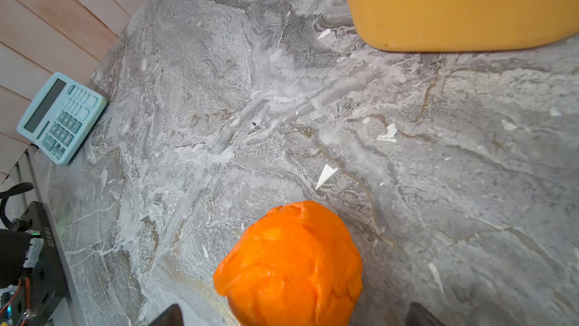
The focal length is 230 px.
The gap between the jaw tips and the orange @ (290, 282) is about 2.2 centimeters.
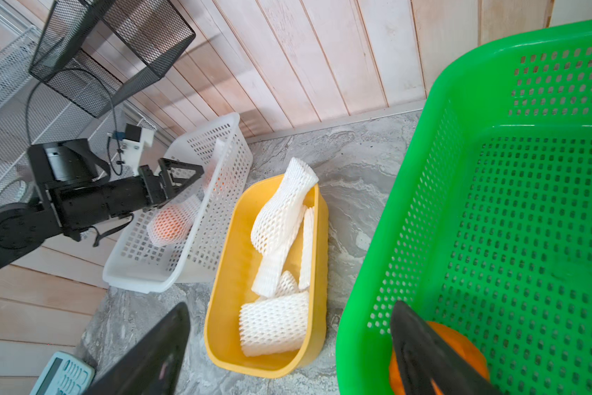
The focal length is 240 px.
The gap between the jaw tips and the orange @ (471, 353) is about 17.1 centimeters.
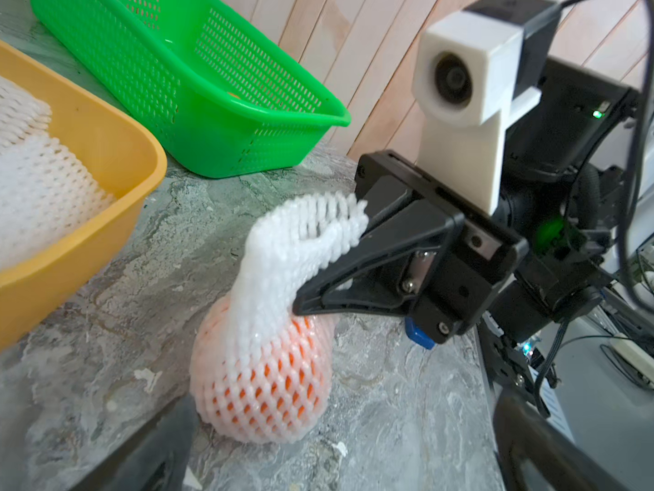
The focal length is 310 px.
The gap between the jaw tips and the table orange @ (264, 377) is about 4.4 centimeters.
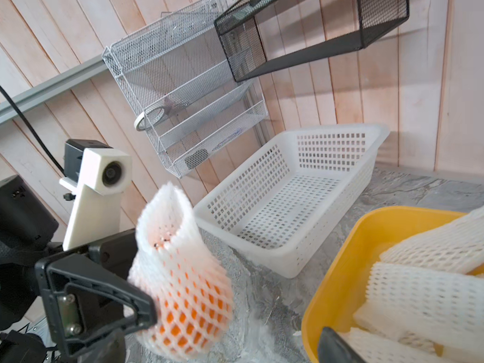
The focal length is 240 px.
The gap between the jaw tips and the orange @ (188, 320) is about 5.8 centimeters.
